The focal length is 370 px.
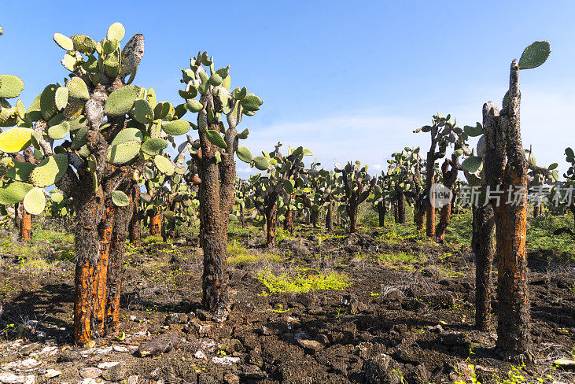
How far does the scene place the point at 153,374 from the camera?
3359 millimetres

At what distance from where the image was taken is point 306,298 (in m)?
5.64

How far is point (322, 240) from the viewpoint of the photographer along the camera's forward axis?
1261cm

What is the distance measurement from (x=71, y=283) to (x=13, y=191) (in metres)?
3.71

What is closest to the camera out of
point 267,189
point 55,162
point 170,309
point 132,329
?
point 55,162

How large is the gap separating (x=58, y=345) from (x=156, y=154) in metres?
2.29

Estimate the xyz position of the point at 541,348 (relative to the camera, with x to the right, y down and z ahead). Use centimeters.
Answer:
(284, 175, 407)

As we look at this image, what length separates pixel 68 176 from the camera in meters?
3.69

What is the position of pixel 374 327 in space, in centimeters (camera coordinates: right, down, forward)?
(105, 165, 444)

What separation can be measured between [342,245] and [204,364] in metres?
8.02

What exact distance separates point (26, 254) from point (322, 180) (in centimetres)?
1063

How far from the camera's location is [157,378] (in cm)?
332

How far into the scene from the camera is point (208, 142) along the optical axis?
16.6 ft

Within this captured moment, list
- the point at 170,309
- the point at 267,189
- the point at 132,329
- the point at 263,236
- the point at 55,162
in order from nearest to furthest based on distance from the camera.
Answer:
the point at 55,162 < the point at 132,329 < the point at 170,309 < the point at 267,189 < the point at 263,236

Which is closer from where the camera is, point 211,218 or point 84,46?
point 84,46

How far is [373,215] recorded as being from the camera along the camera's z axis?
2308cm

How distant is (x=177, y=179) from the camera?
1061 centimetres

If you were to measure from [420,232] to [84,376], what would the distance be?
1362 cm

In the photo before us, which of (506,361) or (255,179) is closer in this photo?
(506,361)

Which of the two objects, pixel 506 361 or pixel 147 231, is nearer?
pixel 506 361

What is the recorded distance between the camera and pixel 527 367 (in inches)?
142

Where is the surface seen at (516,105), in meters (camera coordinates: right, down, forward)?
(2.37, -0.90, 3.80)

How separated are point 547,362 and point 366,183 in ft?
39.9
